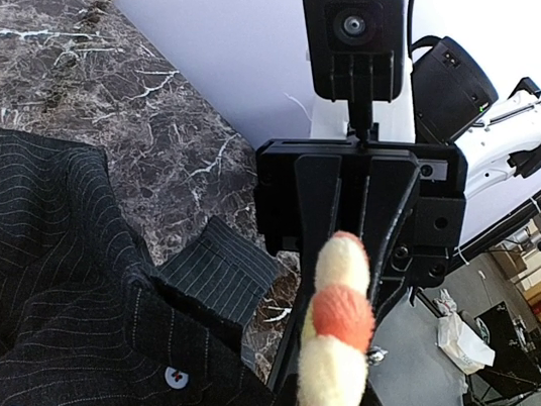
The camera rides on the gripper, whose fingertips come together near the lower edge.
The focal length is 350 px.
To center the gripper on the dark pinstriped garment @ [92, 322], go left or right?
left

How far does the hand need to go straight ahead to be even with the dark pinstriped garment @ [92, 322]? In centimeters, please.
10.0 cm

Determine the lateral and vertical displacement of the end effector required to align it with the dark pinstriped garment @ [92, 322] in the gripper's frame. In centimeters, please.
left 16.9 cm and down 8.1 cm

